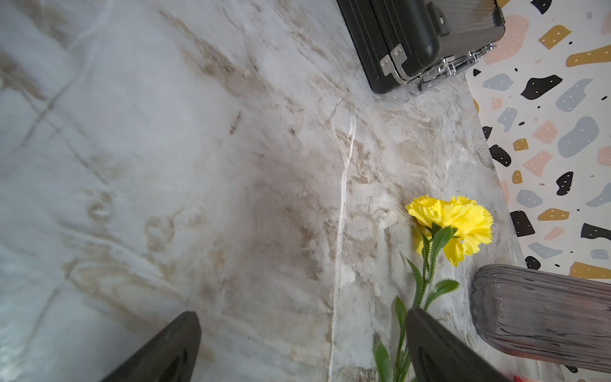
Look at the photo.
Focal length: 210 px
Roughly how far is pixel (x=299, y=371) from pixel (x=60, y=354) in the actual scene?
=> 0.119m
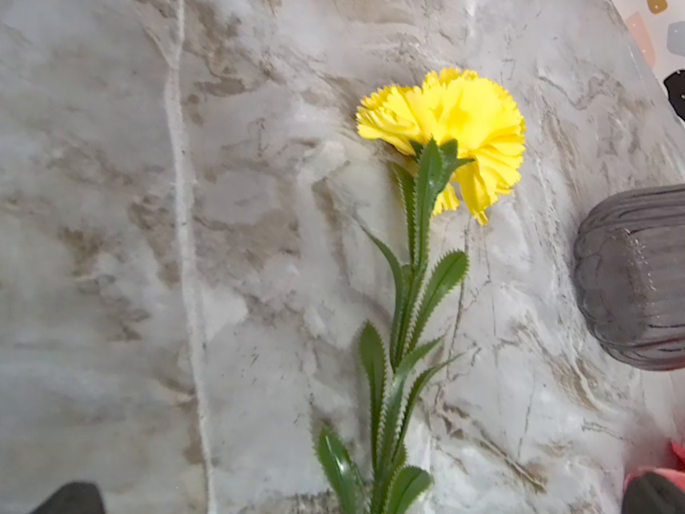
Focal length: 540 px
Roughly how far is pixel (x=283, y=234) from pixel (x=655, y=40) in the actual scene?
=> 0.444m
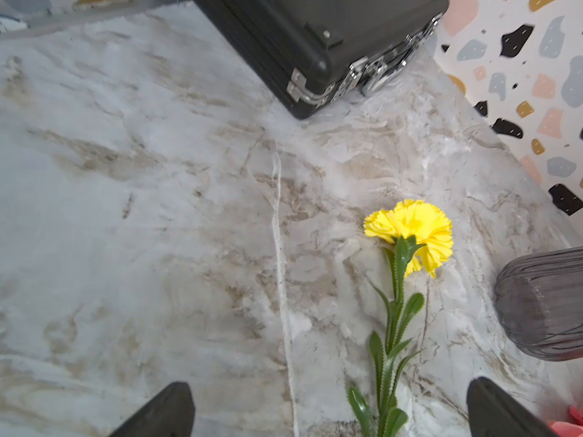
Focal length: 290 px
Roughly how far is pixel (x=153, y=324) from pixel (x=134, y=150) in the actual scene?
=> 0.112m
